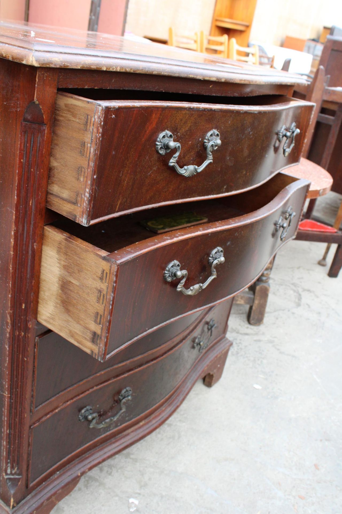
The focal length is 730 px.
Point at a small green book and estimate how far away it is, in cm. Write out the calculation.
Position in the image: (173, 222)
Endpoints: (143, 226), (207, 218)
Span in the image = √((207 - 143)² + (226 - 218)²) = 64 px
Actual span ≈ 12.7 cm
Distance from the camera = focal length · actual span / span in the image = 730 · 12.7 / 64 = 144.9 cm
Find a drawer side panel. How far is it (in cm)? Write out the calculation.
Position in the image: (75, 290)
Endpoints: (60, 231), (93, 356)
Span in the image = √((93 - 60)² + (356 - 231)²) = 129 px
Actual span ≈ 19.4 cm
Distance from the camera = focal length · actual span / span in the image = 730 · 19.4 / 129 = 109.8 cm
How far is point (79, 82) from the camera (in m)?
1.025
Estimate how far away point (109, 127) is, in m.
1.007
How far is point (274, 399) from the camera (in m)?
1.954
